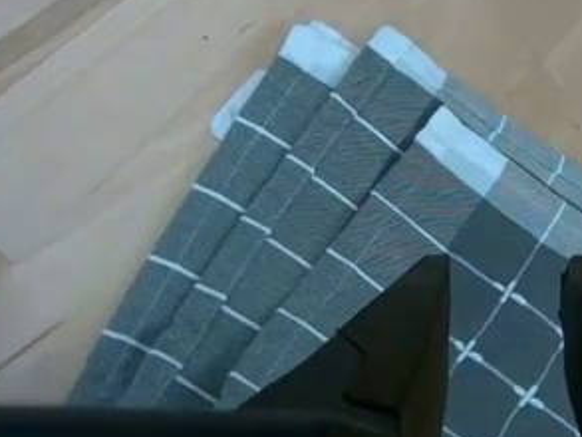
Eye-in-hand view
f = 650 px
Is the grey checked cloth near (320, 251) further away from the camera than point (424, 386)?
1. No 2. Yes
2
